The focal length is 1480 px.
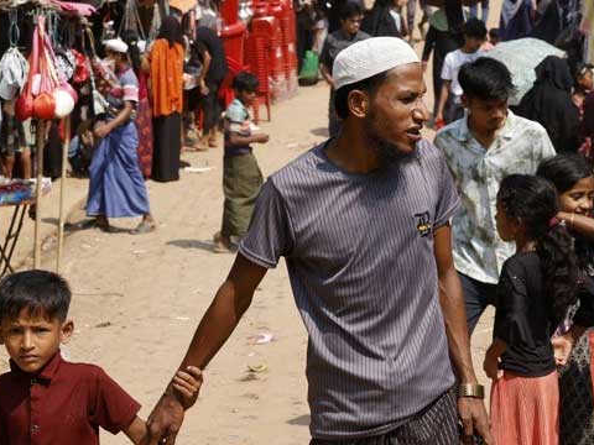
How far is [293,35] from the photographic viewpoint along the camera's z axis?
22048 millimetres

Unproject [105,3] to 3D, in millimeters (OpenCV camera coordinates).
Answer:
(-1925, -2212, 14929)

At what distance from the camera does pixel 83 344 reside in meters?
9.49

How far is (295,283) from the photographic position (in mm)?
4121

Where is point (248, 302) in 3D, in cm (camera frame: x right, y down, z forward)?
(-14, 23, 420)

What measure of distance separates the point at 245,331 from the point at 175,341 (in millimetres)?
506

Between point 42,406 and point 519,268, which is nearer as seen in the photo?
point 42,406

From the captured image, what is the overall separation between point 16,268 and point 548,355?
6.81 meters

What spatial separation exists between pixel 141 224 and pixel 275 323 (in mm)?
3623

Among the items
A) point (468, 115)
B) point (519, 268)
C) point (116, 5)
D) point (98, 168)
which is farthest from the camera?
point (116, 5)

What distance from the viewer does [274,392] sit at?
326 inches

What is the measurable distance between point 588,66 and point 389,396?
900cm

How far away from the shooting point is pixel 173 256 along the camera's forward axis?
12.2m

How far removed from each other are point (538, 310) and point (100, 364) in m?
4.19

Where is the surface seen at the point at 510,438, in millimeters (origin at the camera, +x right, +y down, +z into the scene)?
(809, 818, 5607)

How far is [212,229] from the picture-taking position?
13397mm

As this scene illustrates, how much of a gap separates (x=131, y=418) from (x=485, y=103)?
2484 millimetres

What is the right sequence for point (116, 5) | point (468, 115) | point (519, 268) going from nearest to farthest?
point (519, 268) < point (468, 115) < point (116, 5)

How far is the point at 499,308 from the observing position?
541 cm

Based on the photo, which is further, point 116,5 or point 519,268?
point 116,5

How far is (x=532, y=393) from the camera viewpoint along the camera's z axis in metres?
5.46

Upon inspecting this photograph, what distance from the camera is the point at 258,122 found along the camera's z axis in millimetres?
19504

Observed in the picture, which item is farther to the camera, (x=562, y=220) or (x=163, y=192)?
(x=163, y=192)
